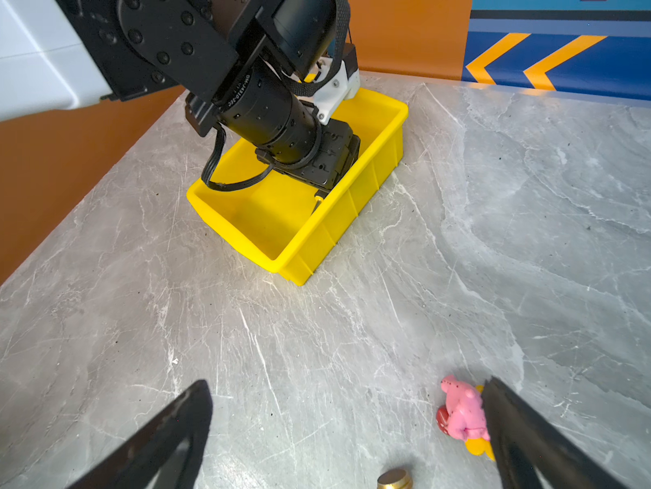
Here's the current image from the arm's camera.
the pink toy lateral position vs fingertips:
right: 4 inches
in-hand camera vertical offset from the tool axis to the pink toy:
down: 5 inches
